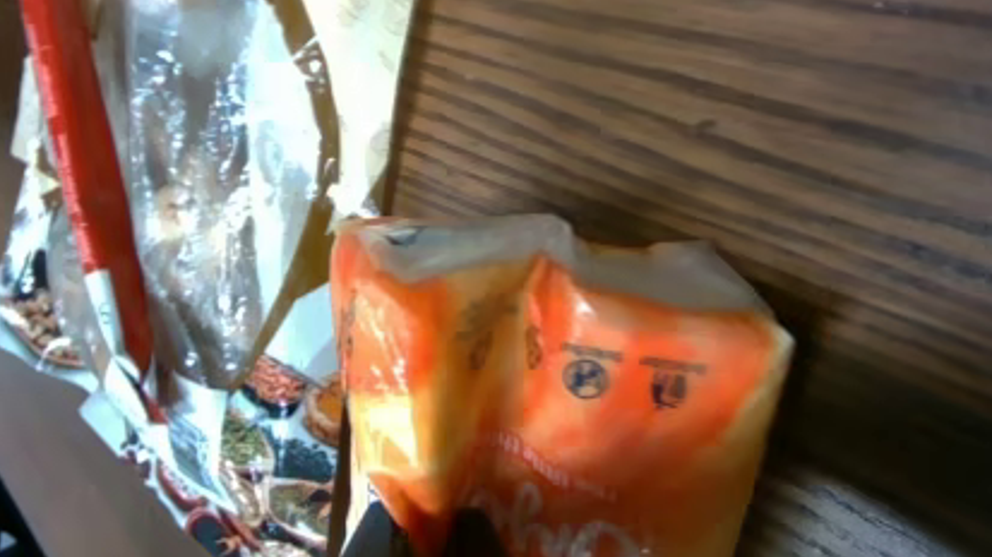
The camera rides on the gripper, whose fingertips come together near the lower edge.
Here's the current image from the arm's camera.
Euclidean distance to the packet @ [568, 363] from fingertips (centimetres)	2.9
